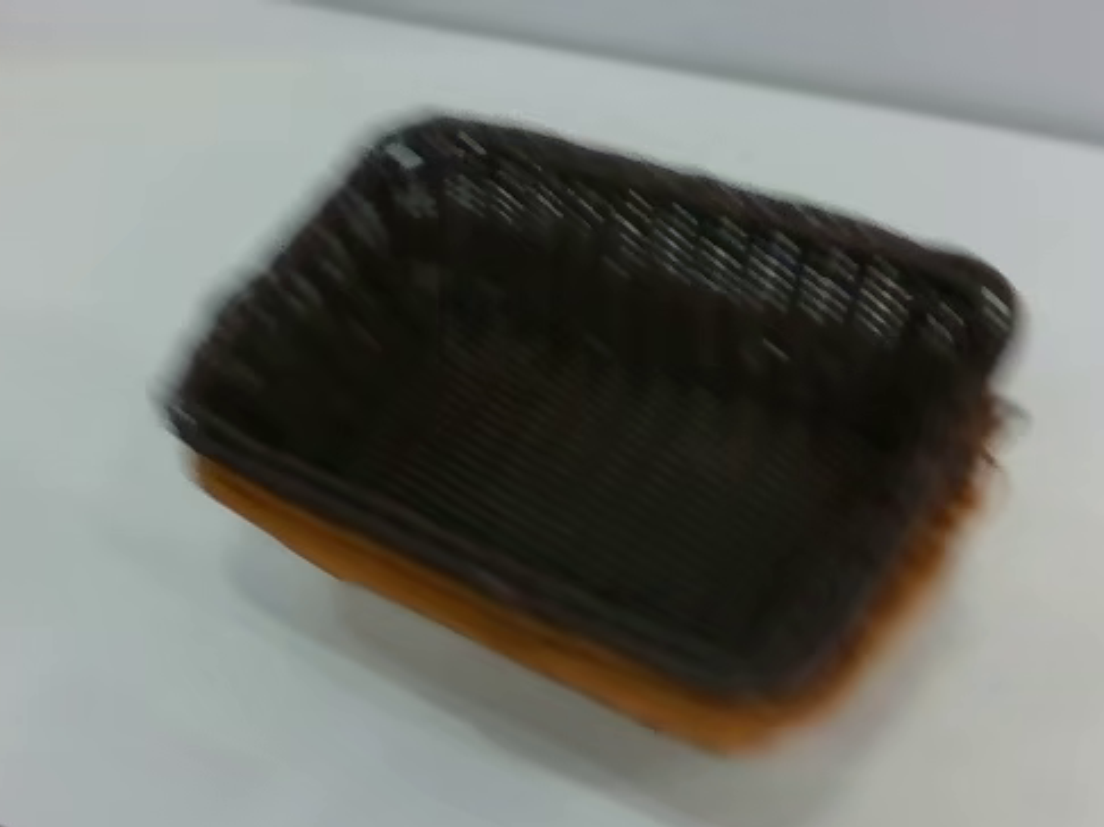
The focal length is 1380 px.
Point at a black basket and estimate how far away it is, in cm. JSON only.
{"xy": [666, 407], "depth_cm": 66.0}
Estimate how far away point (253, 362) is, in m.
0.623
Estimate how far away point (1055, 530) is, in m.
0.604
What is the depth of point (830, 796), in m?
0.552
